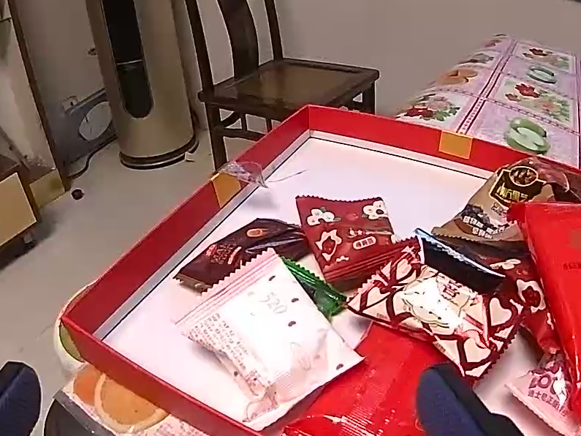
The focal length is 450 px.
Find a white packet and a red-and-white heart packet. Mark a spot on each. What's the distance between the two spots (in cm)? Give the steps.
White packet: at (269, 336), depth ≈ 17.2 cm
Red-and-white heart packet: at (444, 306), depth ≈ 16.6 cm
Offset across the image ≈ 7.3 cm
Depth offset = 17.2 - 16.6 = 0.6 cm
Total distance = √(offset across the image² + depth offset²) = √(7.3² + 0.6²) = 7.3 cm
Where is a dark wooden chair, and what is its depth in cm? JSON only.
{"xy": [269, 72], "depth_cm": 142.3}
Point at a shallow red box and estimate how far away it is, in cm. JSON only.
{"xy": [159, 248], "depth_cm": 24.2}
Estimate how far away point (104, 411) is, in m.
0.19
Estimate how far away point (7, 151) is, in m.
1.80
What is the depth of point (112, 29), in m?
1.63
